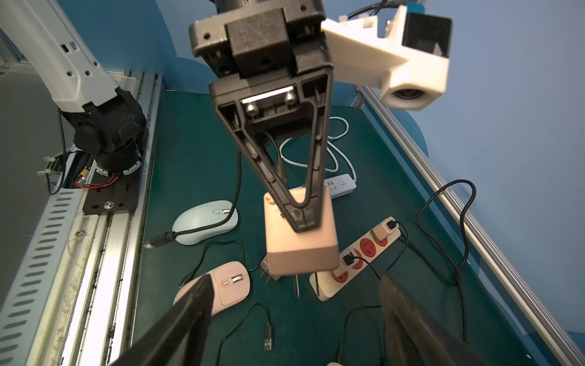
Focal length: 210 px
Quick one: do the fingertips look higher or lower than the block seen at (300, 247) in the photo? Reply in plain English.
In the photo, the fingertips appear lower than the block seen at (300, 247).
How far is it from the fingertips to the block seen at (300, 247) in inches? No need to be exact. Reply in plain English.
About 1 inch straight-line.
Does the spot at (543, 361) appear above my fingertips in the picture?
No.
